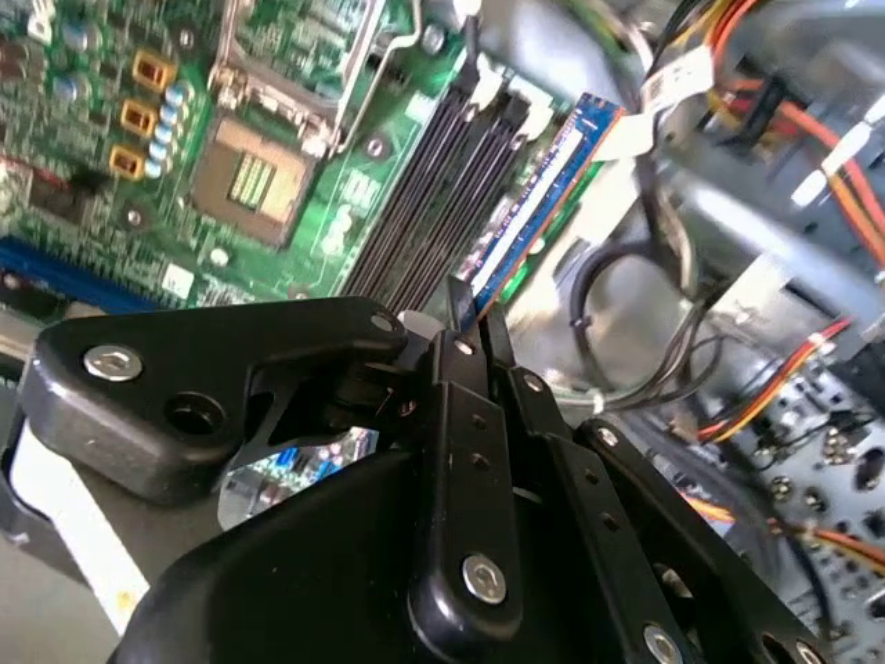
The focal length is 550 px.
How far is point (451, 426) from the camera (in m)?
0.087
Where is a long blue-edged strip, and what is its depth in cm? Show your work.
Position in the image: (570, 155)
Edges: (523, 194), (555, 214)
Span in pixels = sqrt((555 - 523)**2 + (214 - 194)**2) = 38 px
Real span ~ 1.0 cm
Depth = focal length * real span / span in pixels = 550 * 1.0 / 38 = 14.5 cm
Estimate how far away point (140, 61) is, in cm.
19.6
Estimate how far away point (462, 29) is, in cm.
19.2
